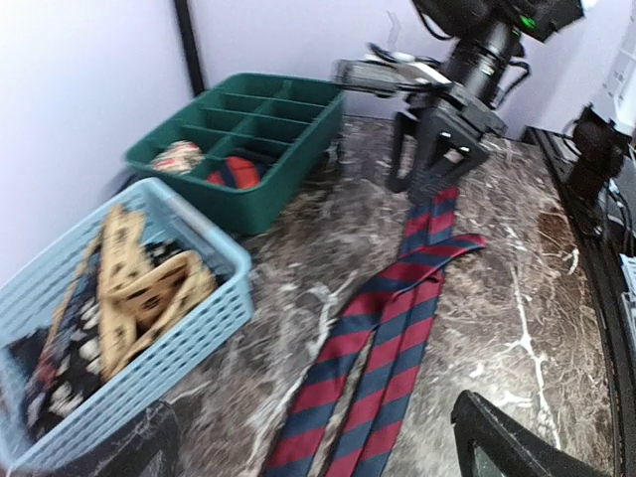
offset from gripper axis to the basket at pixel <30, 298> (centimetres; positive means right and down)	-34.1, 10.4
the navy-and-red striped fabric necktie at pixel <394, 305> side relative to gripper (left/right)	right
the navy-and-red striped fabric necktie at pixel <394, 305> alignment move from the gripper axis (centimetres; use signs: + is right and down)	8.6, 11.9
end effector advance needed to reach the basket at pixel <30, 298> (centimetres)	19.2
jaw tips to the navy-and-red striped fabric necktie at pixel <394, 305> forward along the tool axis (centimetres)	23.0
